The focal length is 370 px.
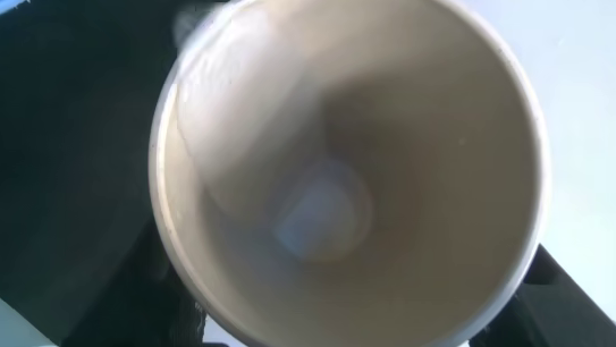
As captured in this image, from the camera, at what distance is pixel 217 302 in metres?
0.061

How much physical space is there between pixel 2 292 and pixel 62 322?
0.093 metres

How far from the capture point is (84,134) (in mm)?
257

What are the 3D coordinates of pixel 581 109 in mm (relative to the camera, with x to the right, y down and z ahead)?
(245, -57, 332)

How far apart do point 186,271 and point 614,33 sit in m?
0.418

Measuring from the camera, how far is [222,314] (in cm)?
6.1

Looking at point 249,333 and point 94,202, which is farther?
point 94,202

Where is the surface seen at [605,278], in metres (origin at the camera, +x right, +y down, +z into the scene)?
(0.282, 0.100, 0.348)

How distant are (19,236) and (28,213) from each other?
0.70 inches

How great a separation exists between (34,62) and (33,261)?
0.509 ft

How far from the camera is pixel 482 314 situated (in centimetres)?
6.6

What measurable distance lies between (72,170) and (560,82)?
0.408 metres

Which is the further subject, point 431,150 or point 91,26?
point 91,26

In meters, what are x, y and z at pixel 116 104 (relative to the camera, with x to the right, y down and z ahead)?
(-0.142, -0.051, 0.269)

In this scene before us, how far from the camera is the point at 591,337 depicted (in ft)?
0.221

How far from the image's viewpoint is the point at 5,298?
26.5 cm

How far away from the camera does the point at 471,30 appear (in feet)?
0.247

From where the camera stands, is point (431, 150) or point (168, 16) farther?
point (168, 16)

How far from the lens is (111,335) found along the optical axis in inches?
2.58

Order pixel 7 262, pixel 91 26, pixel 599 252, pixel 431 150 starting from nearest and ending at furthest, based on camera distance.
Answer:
1. pixel 431 150
2. pixel 91 26
3. pixel 7 262
4. pixel 599 252

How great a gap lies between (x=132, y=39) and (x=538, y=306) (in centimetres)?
27.4

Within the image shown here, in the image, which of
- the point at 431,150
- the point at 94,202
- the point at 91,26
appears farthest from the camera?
the point at 94,202

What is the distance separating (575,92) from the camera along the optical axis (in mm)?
330
